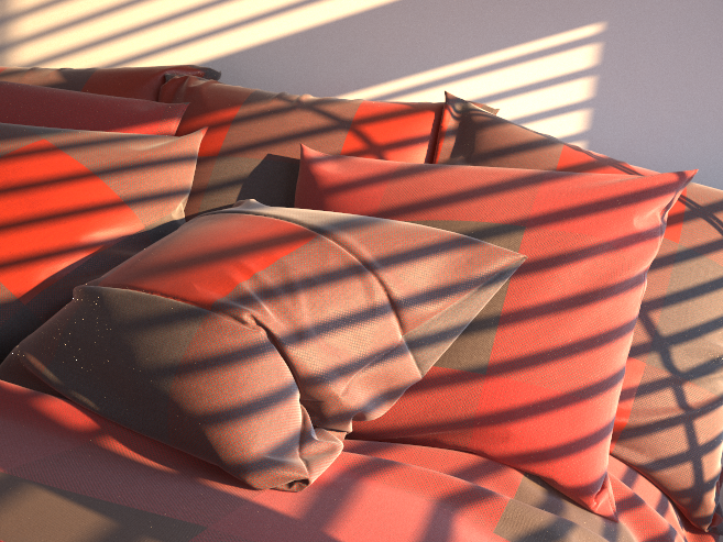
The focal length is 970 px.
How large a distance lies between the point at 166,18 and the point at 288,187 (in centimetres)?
77

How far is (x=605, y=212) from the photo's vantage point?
5.22 ft

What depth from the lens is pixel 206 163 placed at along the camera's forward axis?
2045 millimetres

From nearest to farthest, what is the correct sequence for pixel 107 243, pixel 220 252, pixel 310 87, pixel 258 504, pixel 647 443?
pixel 258 504, pixel 220 252, pixel 647 443, pixel 107 243, pixel 310 87

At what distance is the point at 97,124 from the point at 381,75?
0.66 meters

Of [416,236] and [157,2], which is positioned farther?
[157,2]

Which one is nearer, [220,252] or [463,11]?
[220,252]

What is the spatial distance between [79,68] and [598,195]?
134cm

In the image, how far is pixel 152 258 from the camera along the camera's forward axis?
59.0 inches

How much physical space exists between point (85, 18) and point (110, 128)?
637 millimetres

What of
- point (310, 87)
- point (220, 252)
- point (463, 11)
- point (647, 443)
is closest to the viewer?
point (220, 252)

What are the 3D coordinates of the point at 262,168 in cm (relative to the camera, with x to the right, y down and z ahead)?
(-20, -21, 200)

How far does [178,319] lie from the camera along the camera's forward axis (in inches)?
52.7

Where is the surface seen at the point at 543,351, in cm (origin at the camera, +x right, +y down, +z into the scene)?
(28, 12, 147)

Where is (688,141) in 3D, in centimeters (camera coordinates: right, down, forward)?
(70, -28, 209)

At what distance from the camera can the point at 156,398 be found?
130 cm

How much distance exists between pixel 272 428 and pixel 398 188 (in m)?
0.63

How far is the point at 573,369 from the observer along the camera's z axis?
147cm

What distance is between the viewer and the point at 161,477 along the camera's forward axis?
4.06 ft

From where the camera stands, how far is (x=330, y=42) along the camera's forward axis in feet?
7.68

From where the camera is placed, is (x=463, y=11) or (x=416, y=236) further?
(x=463, y=11)

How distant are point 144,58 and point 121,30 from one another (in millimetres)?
95

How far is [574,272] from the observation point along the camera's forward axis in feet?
5.05
